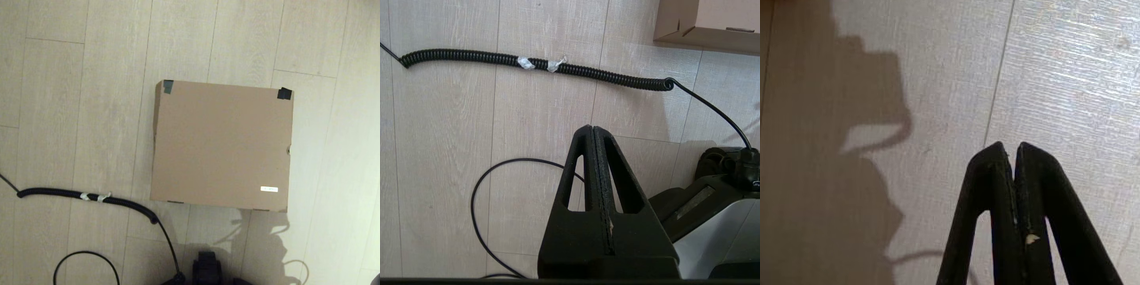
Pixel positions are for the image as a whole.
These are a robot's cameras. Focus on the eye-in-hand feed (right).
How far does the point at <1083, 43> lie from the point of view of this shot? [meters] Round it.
0.48 meters.
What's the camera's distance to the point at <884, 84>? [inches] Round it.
I'd estimate 19 inches.
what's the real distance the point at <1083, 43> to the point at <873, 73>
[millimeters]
I'd say 176 millimeters.
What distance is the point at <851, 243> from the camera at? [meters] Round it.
Maybe 0.52 meters.
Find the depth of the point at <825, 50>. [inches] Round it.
It's about 19 inches away.
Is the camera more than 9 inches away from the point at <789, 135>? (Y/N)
Y
